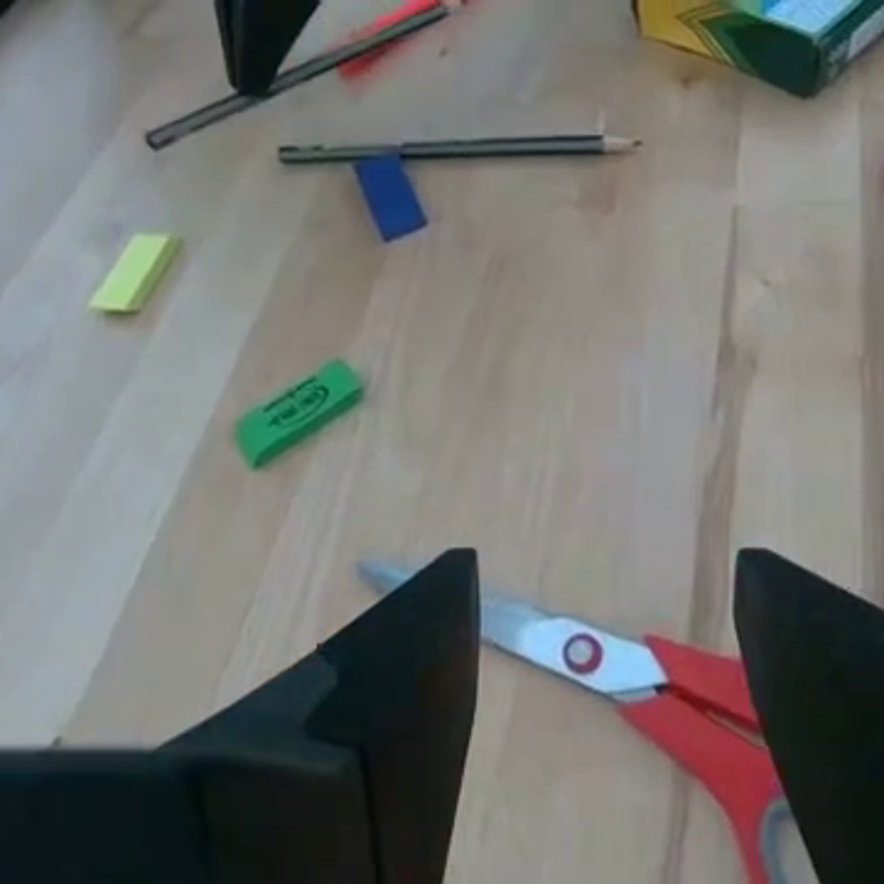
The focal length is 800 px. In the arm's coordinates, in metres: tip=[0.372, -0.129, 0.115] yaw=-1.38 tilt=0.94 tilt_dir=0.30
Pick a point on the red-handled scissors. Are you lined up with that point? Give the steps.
Red-handled scissors: pixel (676, 686)
Going straight down, the gripper lands at: (644, 771)
Offset right in the picture ≈ 0.010 m
Offset up in the picture ≈ 0.019 m
Picture right, in the arm's axes = (cos(yaw), sin(yaw)) = (cos(-1.38), sin(-1.38)) = (0.190, -0.982)
Picture up, in the arm's axes = (-sin(yaw), cos(yaw)) = (0.982, 0.190)
Move = offset right × picture right + offset up × picture up = 0.010 × (0.190, -0.982) + 0.019 × (0.982, 0.190) = (0.021, -0.006) m
Goal = tip + move = (0.372, -0.129) + (0.021, -0.006) = (0.393, -0.135) m
Distance to move = √(0.021² + (-0.006)²) = 0.022 m
Lined up (within 0.02 m)? 0.022 ≥ 0.02, so no
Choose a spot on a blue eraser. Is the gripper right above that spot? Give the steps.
Blue eraser: pixel (381, 175)
Going straight down, the gripper lands at: (644, 771)
Offset right in the picture ≈ -0.097 m
Offset up in the picture ≈ 0.250 m
Picture right, in the arm's axes = (cos(yaw), sin(yaw)) = (cos(-1.38), sin(-1.38)) = (0.190, -0.982)
Picture up, in the arm's axes = (-sin(yaw), cos(yaw)) = (0.982, 0.190)
Move = offset right × picture right + offset up × picture up = -0.097 × (0.190, -0.982) + 0.250 × (0.982, 0.190) = (0.227, 0.143) m
Goal = tip + move = (0.372, -0.129) + (0.227, 0.143) = (0.599, 0.014) m
Distance to move = √(0.227² + 0.143²) = 0.268 m
Lined up (within 0.02 m)? 0.268 ≥ 0.02, so no
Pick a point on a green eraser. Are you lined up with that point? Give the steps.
Green eraser: pixel (273, 428)
Going straight down, the gripper lands at: (644, 771)
Offset right in the picture ≈ -0.126 m
Offset up in the picture ≈ 0.120 m
Picture right, in the arm's axes = (cos(yaw), sin(yaw)) = (cos(-1.38), sin(-1.38)) = (0.190, -0.982)
Picture up, in the arm's axes = (-sin(yaw), cos(yaw)) = (0.982, 0.190)
Move = offset right × picture right + offset up × picture up = -0.126 × (0.190, -0.982) + 0.120 × (0.982, 0.190) = (0.094, 0.147) m
Goal = tip + move = (0.372, -0.129) + (0.094, 0.147) = (0.466, 0.018) m
Distance to move = √(0.094² + 0.147²) = 0.174 m
Lined up (within 0.02 m)? 0.174 ≥ 0.02, so no
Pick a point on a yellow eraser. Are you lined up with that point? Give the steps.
Yellow eraser: pixel (136, 271)
Going straight down, the gripper lands at: (644, 771)
Offset right in the picture ≈ -0.208 m
Offset up in the picture ≈ 0.212 m
Picture right, in the arm's axes = (cos(yaw), sin(yaw)) = (cos(-1.38), sin(-1.38)) = (0.190, -0.982)
Picture up, in the arm's axes = (-sin(yaw), cos(yaw)) = (0.982, 0.190)
Move = offset right × picture right + offset up × picture up = -0.208 × (0.190, -0.982) + 0.212 × (0.982, 0.190) = (0.169, 0.245) m
Goal = tip + move = (0.372, -0.129) + (0.169, 0.245) = (0.541, 0.116) m
Distance to move = √(0.169² + 0.245²) = 0.298 m
Lined up (within 0.02 m)? 0.298 ≥ 0.02, so no
